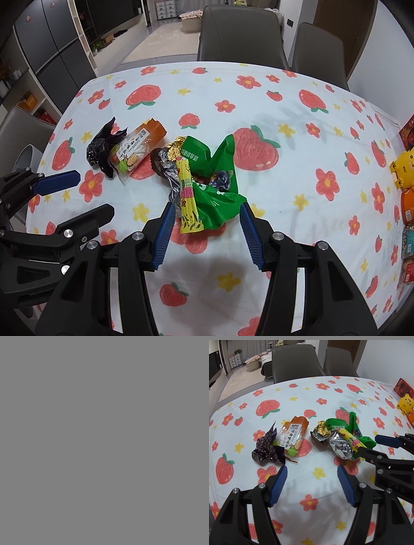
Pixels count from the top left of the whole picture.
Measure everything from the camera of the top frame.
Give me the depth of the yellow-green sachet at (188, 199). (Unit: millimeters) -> 130mm.
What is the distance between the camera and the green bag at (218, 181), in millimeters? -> 153mm.
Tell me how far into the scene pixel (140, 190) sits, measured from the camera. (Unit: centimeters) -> 20.1cm.
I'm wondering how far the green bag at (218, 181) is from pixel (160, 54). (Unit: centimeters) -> 247.2cm.
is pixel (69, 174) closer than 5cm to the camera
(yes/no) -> No.
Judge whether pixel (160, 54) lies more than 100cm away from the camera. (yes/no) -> Yes.
